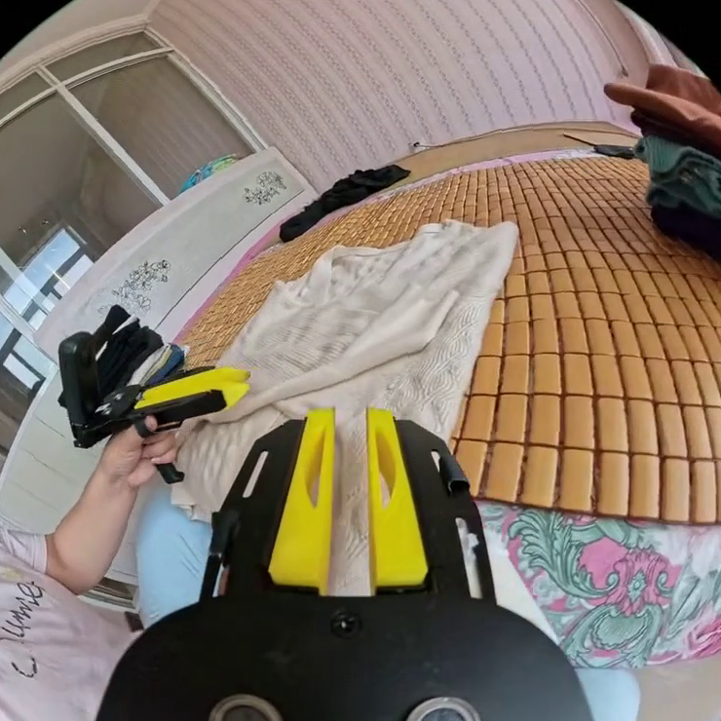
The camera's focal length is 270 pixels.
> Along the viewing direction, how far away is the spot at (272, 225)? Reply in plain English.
The depth of the spot at (272, 225) is 1634 mm.
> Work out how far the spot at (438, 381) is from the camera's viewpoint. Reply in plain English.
The camera is separated from the spot at (438, 381) by 209 mm.
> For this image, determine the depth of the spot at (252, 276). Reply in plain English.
Seen from the camera, the spot at (252, 276) lies at a depth of 1047 mm.
